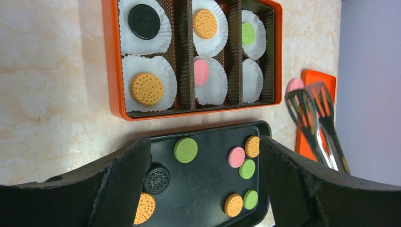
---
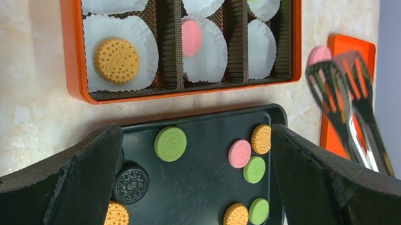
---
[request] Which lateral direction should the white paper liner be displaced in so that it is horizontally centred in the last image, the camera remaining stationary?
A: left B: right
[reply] B: right
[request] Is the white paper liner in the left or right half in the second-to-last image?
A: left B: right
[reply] A: left
